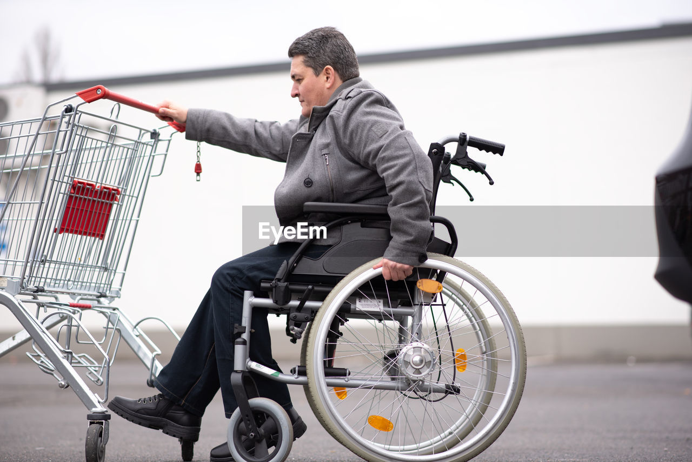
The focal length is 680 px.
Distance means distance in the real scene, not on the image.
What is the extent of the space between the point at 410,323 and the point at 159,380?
995mm

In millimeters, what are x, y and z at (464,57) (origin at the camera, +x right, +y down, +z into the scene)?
(1742, -2563, 10062)

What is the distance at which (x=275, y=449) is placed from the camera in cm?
237

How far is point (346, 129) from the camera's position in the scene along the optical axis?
2482 mm

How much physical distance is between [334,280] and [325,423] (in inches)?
19.7

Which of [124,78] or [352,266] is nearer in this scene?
[352,266]

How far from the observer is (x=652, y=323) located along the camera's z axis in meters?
9.76

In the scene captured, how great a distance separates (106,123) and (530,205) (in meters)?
6.14

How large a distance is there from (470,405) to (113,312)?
165cm

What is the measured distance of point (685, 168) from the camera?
91.3 inches

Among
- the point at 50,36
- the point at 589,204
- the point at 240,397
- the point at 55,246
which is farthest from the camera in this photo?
the point at 50,36

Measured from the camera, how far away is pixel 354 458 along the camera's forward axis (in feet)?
10.8

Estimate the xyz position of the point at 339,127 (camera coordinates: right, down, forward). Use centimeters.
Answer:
(-2, -37, 248)

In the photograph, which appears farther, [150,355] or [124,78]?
[124,78]

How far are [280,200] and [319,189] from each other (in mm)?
157

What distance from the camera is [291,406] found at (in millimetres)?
2584

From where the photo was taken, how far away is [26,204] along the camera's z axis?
2.86 metres

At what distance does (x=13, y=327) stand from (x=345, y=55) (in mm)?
9159

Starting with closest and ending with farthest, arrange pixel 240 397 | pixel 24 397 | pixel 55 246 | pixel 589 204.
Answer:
pixel 240 397, pixel 55 246, pixel 24 397, pixel 589 204

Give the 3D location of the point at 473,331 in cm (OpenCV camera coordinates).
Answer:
(49, 39, 262)

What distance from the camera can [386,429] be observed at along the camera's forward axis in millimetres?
2344

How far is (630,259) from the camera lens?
31.8 feet

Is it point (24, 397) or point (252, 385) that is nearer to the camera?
point (252, 385)
